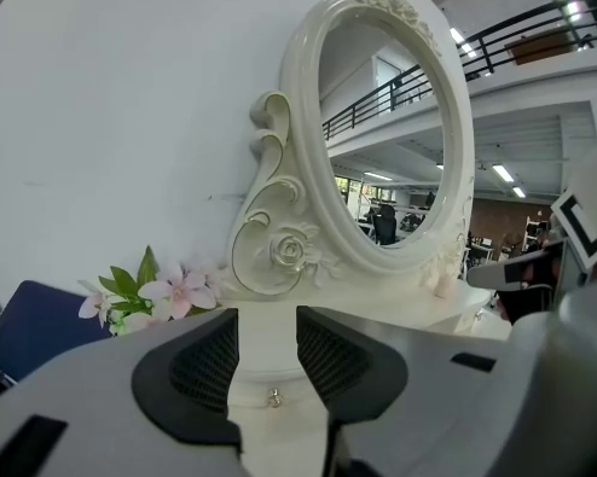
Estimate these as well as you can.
When the point at (x=361, y=127) and the point at (x=311, y=201) are compared by distance to the camera, the closer is the point at (x=311, y=201).
When the point at (x=330, y=288) and the point at (x=177, y=236) are compared by distance to the camera, the closer is the point at (x=177, y=236).
When the point at (x=384, y=294) and the point at (x=177, y=252) are compared by distance to the camera, the closer is the point at (x=177, y=252).
The point at (x=247, y=98) has a depth from the camera of 0.234 m.
